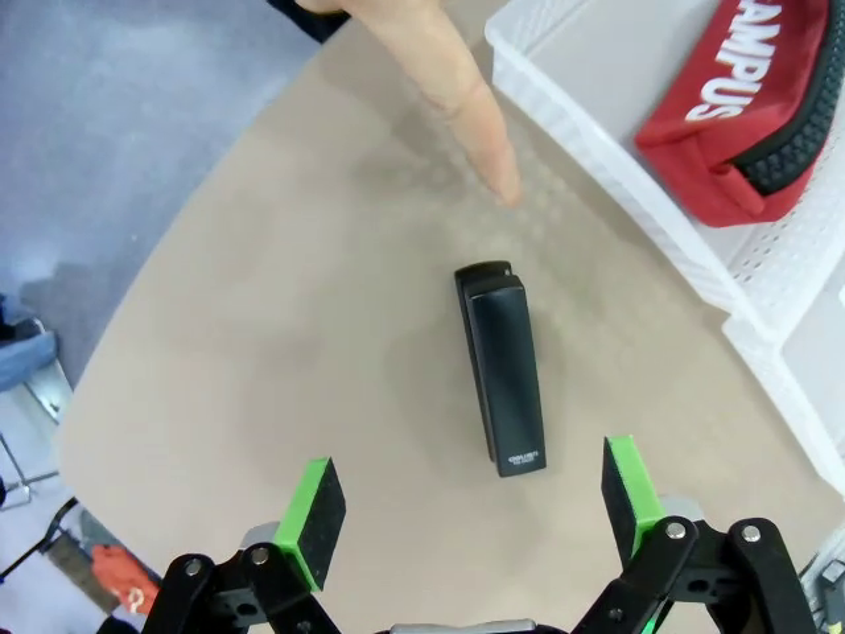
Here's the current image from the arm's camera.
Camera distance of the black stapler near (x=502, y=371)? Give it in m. Approximately 0.231 meters.
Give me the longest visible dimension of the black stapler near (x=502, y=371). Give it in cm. I'd say 11.9 centimeters.
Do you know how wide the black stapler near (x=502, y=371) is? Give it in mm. Something like 31 millimeters.
